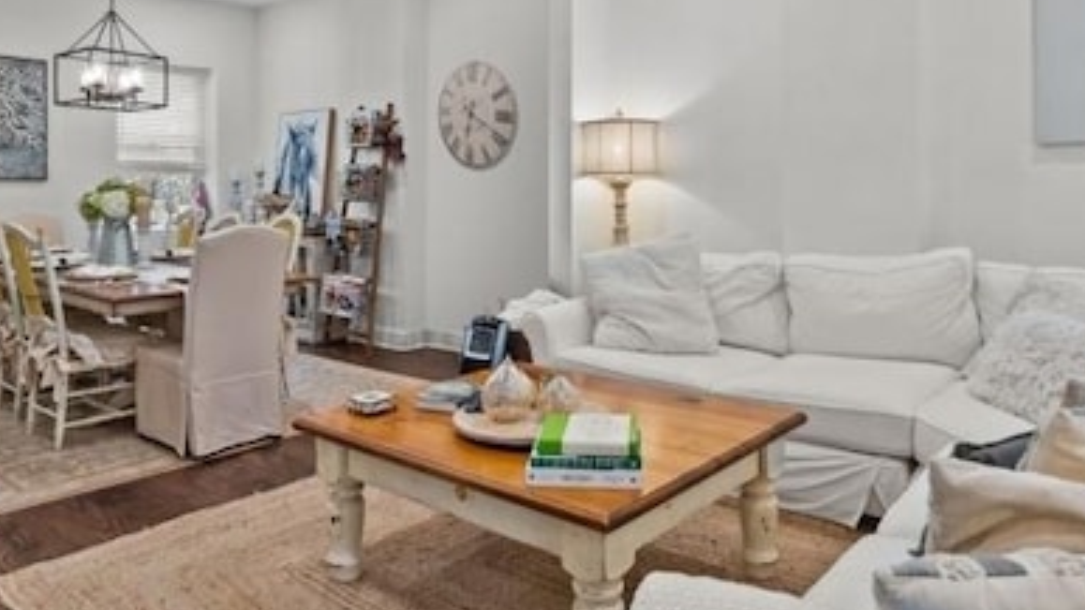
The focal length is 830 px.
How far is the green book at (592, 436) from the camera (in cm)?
203.9
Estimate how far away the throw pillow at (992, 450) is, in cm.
142.3
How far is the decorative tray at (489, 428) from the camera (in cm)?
222.5
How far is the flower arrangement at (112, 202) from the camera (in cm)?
463.7
